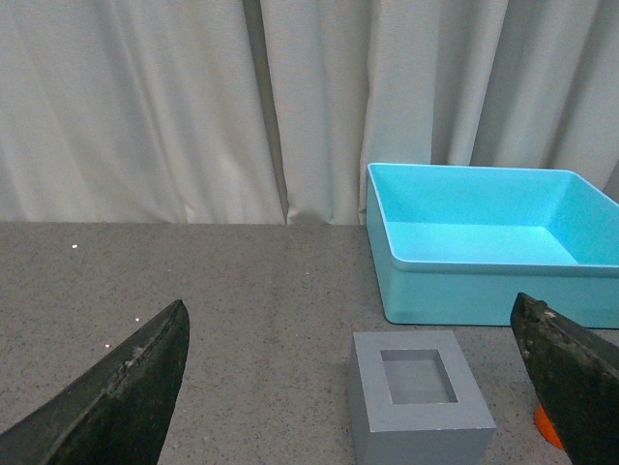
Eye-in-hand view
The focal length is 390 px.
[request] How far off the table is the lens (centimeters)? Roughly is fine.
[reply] 33 cm.
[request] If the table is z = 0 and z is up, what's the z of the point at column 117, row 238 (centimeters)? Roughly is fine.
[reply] 0 cm.
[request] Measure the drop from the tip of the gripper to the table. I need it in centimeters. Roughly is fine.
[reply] 26 cm.
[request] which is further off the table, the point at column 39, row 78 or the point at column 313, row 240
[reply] The point at column 39, row 78.
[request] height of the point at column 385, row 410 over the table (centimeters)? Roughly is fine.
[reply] 8 cm.
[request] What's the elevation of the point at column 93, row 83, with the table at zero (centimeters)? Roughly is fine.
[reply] 21 cm.
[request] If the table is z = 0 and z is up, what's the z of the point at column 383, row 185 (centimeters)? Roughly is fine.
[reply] 7 cm.
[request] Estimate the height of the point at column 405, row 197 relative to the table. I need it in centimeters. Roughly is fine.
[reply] 5 cm.
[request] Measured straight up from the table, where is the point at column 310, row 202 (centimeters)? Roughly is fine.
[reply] 5 cm.
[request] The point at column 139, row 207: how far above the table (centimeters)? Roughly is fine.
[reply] 3 cm.
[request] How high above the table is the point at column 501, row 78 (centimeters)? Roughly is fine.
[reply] 22 cm.
